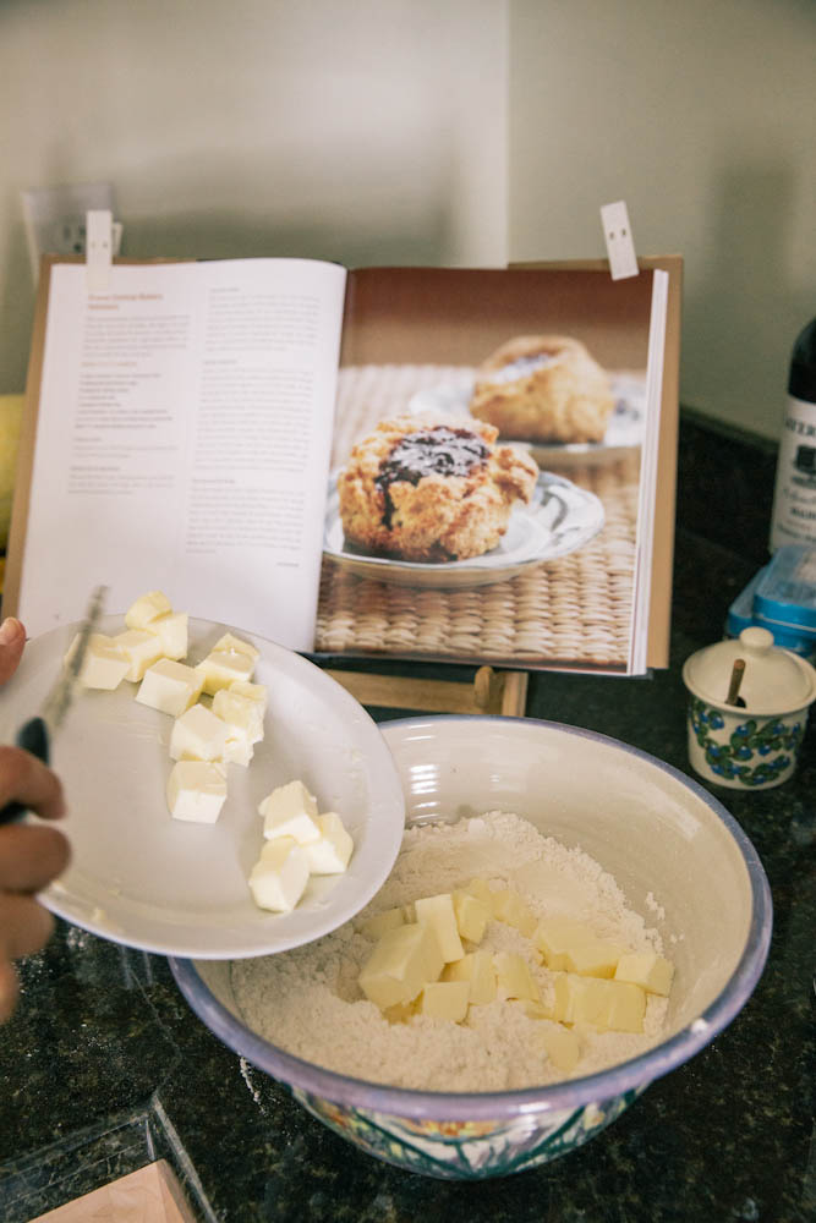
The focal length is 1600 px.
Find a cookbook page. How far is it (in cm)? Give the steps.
Position in the image: (503, 467)
Endpoints: (477, 662), (532, 266)
Apparent size = √((532 - 477)² + (662 - 266)²) = 400 px
Actual size ≈ 23.1 cm
Depth = focal length · actual size / apparent size = 1600 · 23.1 / 400 = 92.4 cm
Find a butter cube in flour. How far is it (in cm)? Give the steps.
Position in the image: (401, 965)
Endpoints: (368, 998), (433, 932)
Apparent size = √((433 - 368)² + (998 - 932)²) = 93 px
Actual size ≈ 4.2 cm
Depth = focal length · actual size / apparent size = 1600 · 4.2 / 93 = 72.3 cm
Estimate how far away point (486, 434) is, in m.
0.931
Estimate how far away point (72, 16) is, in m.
1.015
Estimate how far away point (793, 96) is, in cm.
93.4
